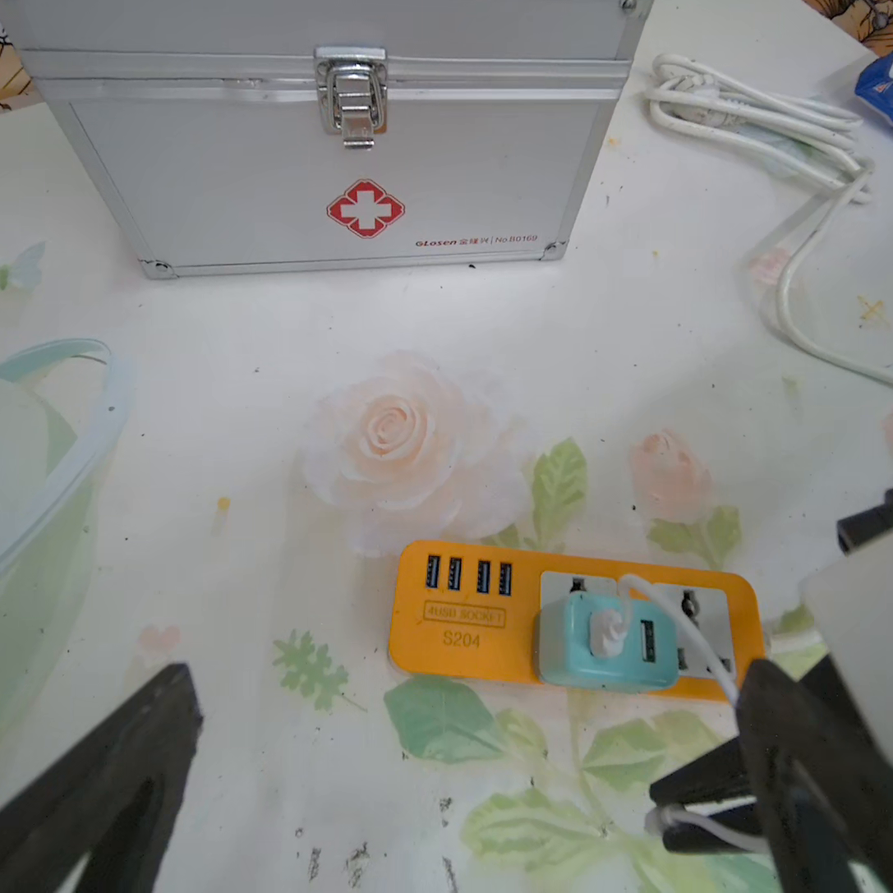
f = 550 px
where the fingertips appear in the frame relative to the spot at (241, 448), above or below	below
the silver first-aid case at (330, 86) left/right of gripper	left
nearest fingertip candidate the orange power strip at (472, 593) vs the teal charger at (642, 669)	the teal charger
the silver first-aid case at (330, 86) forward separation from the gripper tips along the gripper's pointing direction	19.7cm
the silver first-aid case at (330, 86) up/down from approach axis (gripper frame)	8.7cm up
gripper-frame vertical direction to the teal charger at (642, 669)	down
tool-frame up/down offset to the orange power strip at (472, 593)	9.3cm down
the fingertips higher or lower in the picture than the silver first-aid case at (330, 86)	lower
